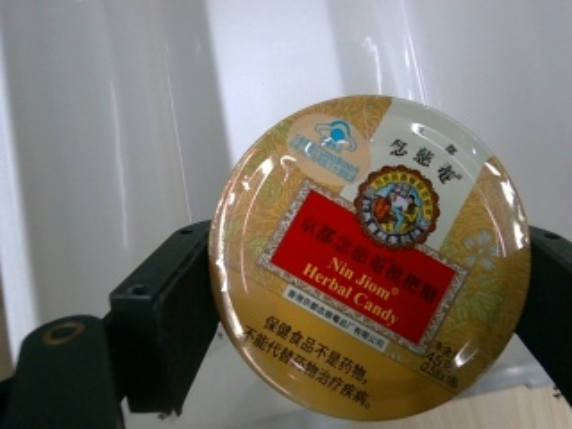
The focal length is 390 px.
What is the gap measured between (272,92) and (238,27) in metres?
0.047

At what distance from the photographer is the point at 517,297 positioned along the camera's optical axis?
0.078 metres

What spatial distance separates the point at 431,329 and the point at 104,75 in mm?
239

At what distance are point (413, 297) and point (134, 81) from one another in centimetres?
22.5

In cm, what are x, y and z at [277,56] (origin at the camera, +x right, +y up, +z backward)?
(-0.4, 9.8, -24.3)

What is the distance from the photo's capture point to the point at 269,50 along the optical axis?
9.58 inches

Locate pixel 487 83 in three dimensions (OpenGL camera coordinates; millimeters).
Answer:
(129, 84, -237)

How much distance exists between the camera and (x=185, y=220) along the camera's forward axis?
0.236 metres

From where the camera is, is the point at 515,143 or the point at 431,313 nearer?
the point at 431,313

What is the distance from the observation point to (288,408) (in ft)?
0.742

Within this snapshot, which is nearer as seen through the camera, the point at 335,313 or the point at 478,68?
the point at 335,313

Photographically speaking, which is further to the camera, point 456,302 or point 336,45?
point 336,45

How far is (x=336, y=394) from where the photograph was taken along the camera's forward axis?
79 millimetres

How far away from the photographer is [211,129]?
0.787 feet

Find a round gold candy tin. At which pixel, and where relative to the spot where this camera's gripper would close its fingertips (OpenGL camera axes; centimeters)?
[369,256], offset (-0.2, -0.2, 3.2)

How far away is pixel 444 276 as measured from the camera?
7.8cm

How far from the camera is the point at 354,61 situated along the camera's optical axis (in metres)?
0.241
